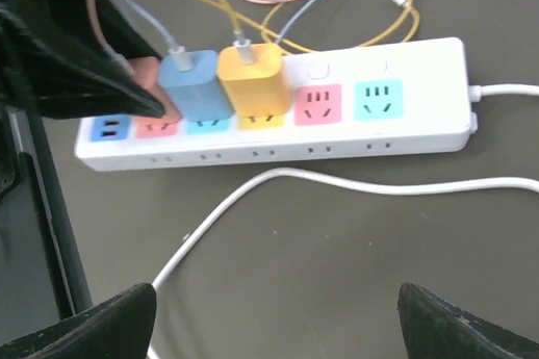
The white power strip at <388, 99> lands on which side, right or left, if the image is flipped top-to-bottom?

right

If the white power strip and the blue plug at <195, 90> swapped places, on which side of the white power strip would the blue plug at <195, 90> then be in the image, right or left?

right

